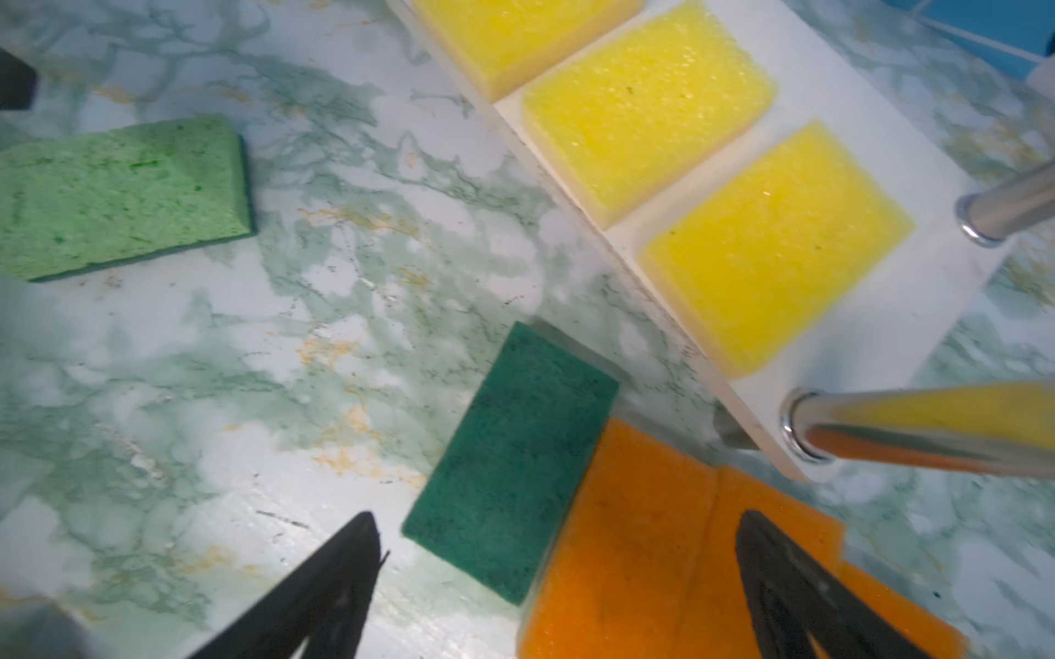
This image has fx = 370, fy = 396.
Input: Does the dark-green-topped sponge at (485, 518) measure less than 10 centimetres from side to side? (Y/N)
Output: Y
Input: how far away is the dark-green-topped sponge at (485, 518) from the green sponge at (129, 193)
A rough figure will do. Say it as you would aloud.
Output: twenty-six centimetres
